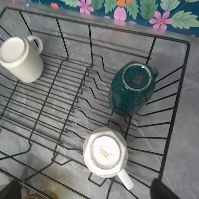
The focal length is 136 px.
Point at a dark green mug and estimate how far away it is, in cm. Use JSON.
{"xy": [133, 86], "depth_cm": 22.1}
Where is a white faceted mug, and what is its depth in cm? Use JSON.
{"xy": [104, 151], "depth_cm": 20.3}
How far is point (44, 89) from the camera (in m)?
0.404
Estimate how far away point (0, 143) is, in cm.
38.7
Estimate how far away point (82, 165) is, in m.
0.326
